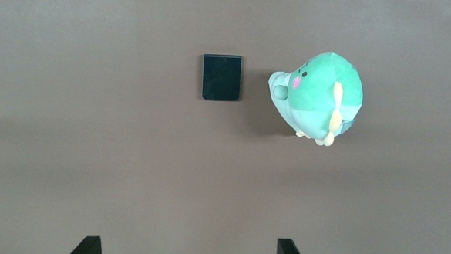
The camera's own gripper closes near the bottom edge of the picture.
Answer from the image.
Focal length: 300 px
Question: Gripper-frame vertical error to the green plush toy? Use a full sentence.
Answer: In the wrist camera image, the vertical offset of the green plush toy from the gripper's pointing line is 0.085 m up.

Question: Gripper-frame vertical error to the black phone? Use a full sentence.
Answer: In the wrist camera image, the vertical offset of the black phone from the gripper's pointing line is 0.139 m up.

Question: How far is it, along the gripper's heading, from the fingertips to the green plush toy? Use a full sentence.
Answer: The forward offset of the green plush toy from the gripper's fingertips along the tool axis is 0.255 m.

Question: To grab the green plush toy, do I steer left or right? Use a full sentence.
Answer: The lateral correction needed for the green plush toy is to the right.

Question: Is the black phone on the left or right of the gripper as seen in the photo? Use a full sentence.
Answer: From the hand's current position, the black phone is to the right.

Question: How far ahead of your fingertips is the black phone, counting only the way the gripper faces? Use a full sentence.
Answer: The forward distance from the fingertips along the approach axis to the black phone is 0.421 m.

